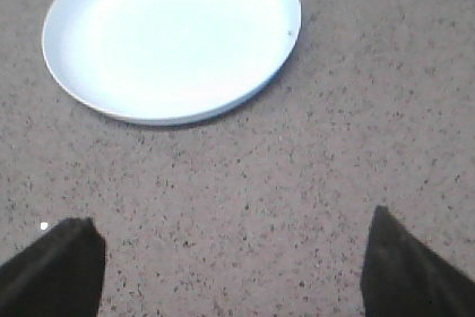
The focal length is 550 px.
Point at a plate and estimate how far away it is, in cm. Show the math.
Position in the image: (172, 27)
Opposite edges: (42, 31), (299, 31)
Apparent size = 299 − 42 = 257 px
Physical size ≈ 18.2 cm
Depth = focal length × physical size ÷ apparent size = 550 × 18.2 ÷ 257 = 38.9 cm
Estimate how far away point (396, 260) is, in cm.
10.1
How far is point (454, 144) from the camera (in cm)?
33.6
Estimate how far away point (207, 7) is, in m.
0.42
